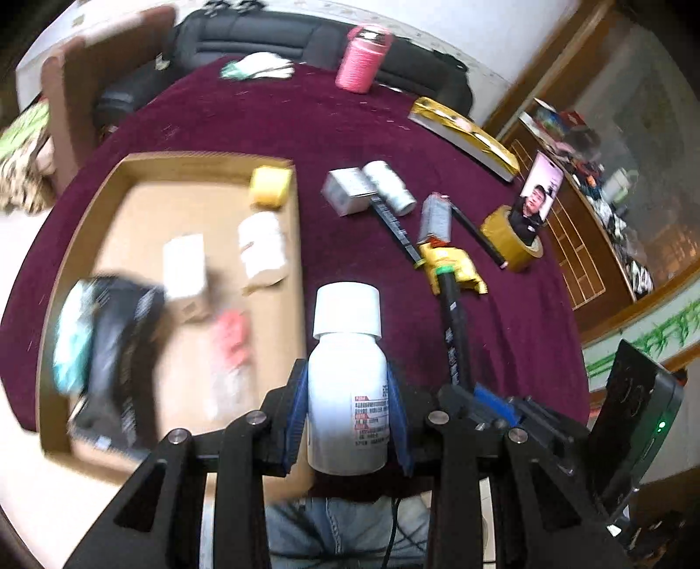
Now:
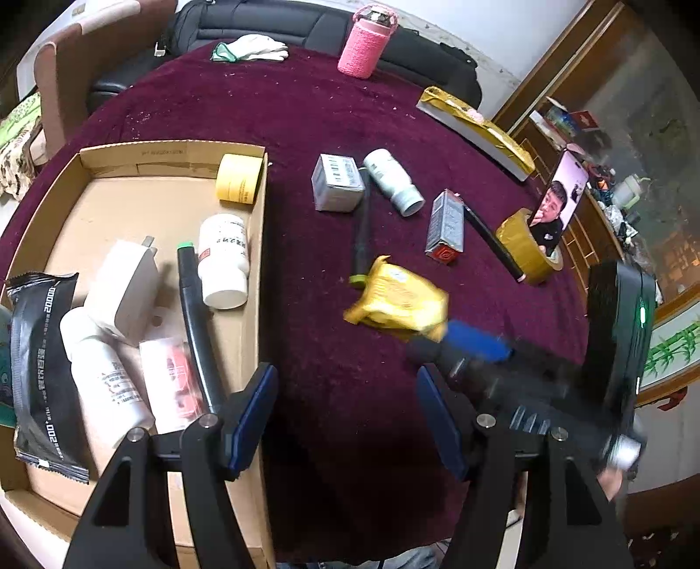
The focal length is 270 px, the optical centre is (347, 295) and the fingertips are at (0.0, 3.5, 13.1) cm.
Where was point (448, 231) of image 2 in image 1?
[436, 226]
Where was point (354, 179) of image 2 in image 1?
[367, 188]
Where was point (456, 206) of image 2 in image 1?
[443, 206]
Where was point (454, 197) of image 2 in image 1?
[441, 198]
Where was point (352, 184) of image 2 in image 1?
[367, 192]
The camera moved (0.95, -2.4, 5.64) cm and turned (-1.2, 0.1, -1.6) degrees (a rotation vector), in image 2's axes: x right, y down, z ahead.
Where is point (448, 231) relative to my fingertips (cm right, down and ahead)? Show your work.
Match in image 1: (436, 226)
Lens distortion: small
Corrected for the turn = (436, 226) rotated by (1.2, -0.1, 1.6) degrees = (438, 223)
Parallax in x = 438 − 448 = -10 px
Pixels from centre = 438 − 347 = 91 px
Depth = (focal length × move right − pixels from centre × move ahead) / parallax = (270 × 0.95 − 91 × 5.64) / (-10) = (256.5 − 513.24) / (-10) = -256.74 / (-10) = 25.7 cm
Right of the camera ≈ 10.3 cm
Down from the camera ≈ -6.5 cm
From the fingertips = (right, down, depth) − fingertips = (10.3, -6.5, 25.7) − (0.0, 3.5, 13.1) = (10.3, -10.0, 12.6) cm
Would the fingertips close on that exact spot? no
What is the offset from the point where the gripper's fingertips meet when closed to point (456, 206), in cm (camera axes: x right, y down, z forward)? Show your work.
Match in image 1: (443, 206)
Lens distortion: too large to triangulate
Estimated depth ≈ 27.8 cm
Right of the camera ≈ 12.4 cm
Down from the camera ≈ -10.1 cm
From the fingertips = (right, down, depth) − fingertips = (12.4, -10.1, 27.8) − (0.0, 3.5, 13.1) = (12.4, -13.6, 14.7) cm
Would the fingertips close on that exact spot? no
